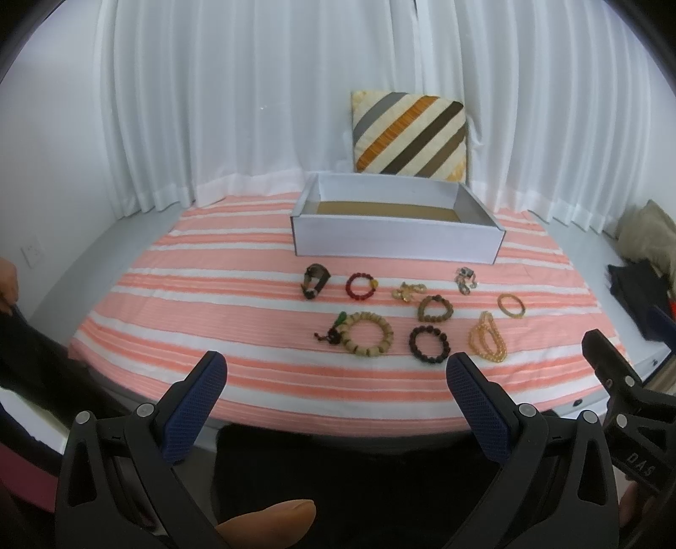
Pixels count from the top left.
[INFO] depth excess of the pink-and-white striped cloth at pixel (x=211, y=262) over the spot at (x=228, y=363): 21 cm.
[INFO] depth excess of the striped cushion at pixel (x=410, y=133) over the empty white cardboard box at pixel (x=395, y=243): 14 cm.
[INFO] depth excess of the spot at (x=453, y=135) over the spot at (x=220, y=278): 16 cm.
